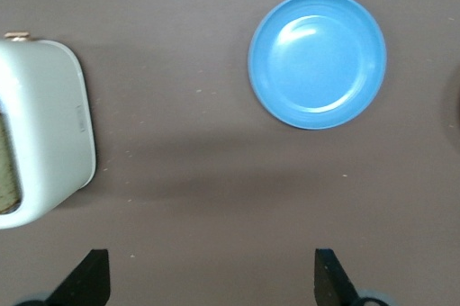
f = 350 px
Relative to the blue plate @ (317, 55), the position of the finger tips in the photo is lower.
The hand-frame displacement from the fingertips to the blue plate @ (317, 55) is 5 in to the right, 5 in up and 15 in forward.
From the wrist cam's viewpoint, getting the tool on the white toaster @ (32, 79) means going up.
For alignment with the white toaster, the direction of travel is left.
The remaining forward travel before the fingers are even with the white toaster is 10 in.
